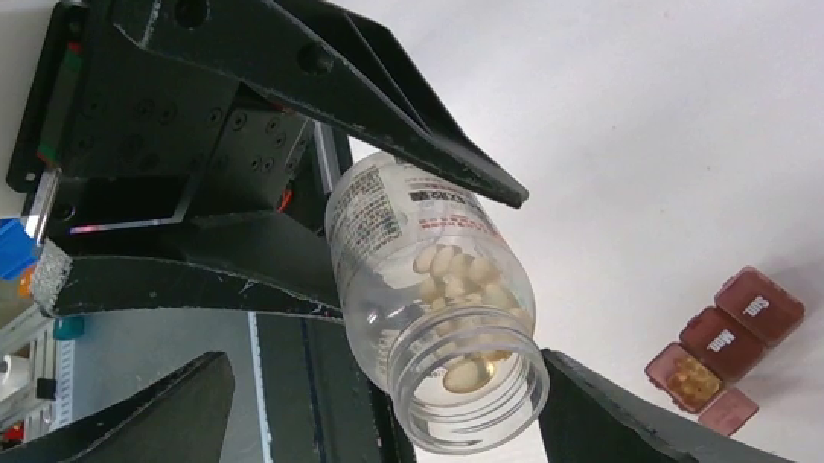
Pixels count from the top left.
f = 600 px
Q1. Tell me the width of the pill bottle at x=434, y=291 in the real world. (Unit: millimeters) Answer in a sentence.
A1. The estimated width of the pill bottle at x=434, y=291 is 51 mm.

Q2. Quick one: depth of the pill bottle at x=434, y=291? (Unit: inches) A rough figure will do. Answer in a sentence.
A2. The depth of the pill bottle at x=434, y=291 is 6 in.

